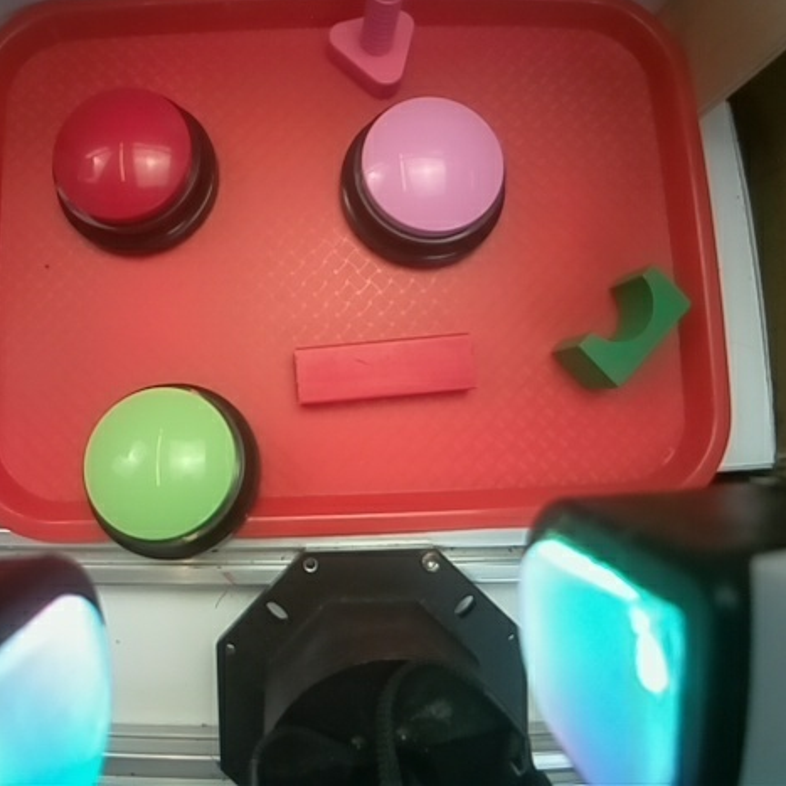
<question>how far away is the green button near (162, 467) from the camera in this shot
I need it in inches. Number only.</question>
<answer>9.5</answer>
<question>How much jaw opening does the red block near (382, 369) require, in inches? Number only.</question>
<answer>1.1</answer>
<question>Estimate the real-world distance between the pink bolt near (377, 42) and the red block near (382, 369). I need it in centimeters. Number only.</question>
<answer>17.6</answer>
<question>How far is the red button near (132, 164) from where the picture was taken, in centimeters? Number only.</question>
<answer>26.9</answer>
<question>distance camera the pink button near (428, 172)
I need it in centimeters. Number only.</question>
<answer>26.8</answer>
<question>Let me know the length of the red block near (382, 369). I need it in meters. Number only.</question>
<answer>0.092</answer>
